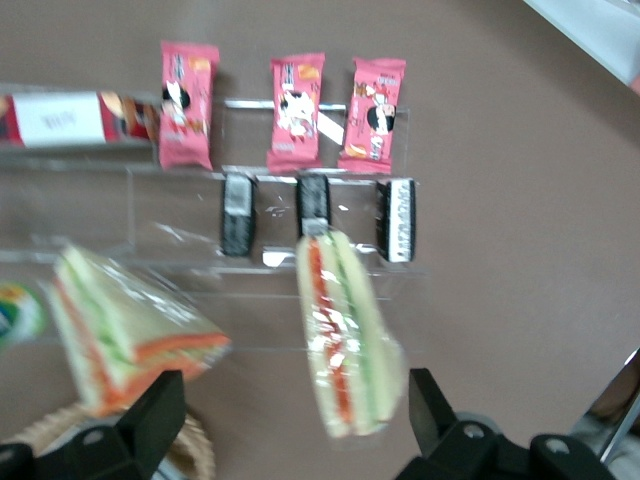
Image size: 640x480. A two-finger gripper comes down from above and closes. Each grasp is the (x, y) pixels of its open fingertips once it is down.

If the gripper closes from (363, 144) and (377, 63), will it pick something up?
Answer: No

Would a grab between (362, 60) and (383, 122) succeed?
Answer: No

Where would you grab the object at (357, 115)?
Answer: [[336, 114], [398, 122]]

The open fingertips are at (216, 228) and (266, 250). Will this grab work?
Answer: Yes

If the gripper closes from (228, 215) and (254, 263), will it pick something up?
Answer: No

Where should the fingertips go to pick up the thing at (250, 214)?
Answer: [[216, 212], [270, 215]]

